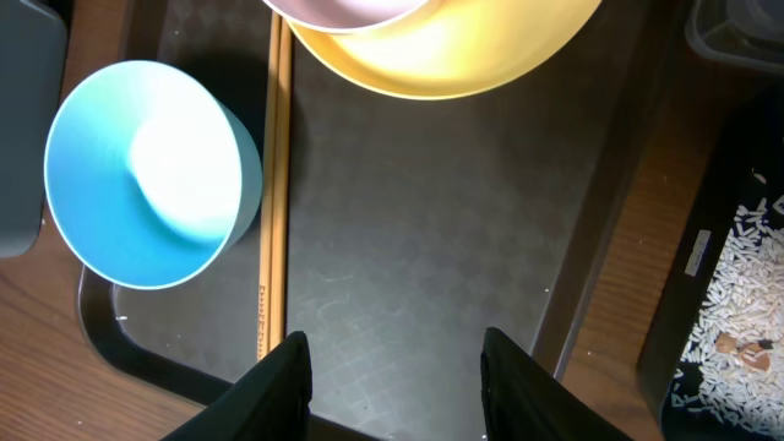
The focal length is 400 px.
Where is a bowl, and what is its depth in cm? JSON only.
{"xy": [153, 165], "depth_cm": 25.5}
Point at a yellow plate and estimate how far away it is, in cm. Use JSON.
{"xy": [456, 53], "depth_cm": 21.7}
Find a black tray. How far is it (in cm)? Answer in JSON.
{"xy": [458, 194], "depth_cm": 22.6}
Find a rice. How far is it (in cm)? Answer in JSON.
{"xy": [741, 311], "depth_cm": 20.3}
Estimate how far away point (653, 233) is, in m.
0.211
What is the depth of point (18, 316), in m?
0.289
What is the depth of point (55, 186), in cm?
21.7
